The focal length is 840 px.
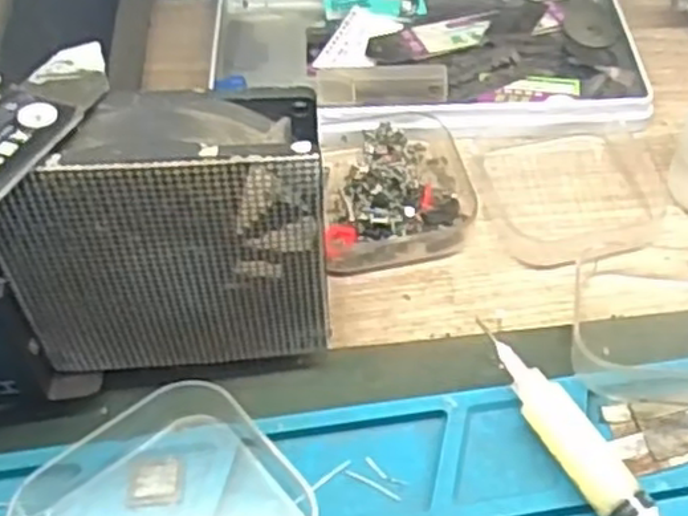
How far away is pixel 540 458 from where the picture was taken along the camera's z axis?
233mm

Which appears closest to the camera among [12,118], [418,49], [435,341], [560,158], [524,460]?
[12,118]

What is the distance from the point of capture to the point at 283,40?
1.207ft

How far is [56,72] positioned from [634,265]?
191mm

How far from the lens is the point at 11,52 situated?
0.237 meters

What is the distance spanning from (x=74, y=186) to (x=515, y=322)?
0.144 metres

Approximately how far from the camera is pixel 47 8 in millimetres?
272

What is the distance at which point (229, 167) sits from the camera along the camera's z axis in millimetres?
199

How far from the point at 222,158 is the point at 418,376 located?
10.1 centimetres

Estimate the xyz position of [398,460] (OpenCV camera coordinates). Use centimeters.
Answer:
(1.6, 5.8, 24.0)

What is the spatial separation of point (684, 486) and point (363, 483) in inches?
3.54

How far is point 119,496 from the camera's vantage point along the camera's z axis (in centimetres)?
23.4

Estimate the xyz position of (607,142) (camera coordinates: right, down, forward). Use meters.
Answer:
(0.104, -0.046, 0.322)

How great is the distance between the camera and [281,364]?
10.41 inches

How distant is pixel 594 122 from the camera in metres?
0.314

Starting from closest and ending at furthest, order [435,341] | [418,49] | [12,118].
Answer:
[12,118]
[435,341]
[418,49]

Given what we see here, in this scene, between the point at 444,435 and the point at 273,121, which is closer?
the point at 273,121

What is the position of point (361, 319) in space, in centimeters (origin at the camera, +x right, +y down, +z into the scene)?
(0.6, 2.0, 27.7)

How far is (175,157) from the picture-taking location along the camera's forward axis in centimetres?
19.6

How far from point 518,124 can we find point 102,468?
0.620 feet

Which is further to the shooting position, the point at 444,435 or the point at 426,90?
the point at 426,90

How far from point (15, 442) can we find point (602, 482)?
17.1cm

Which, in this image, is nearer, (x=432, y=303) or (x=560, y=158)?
(x=432, y=303)
